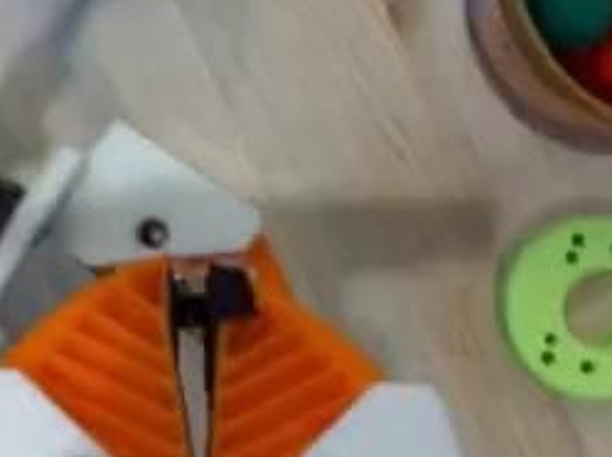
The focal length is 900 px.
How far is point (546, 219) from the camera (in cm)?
44.3
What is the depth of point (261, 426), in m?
0.16
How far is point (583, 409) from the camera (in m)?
0.45
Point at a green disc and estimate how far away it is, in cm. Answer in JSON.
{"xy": [581, 249], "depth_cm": 42.5}
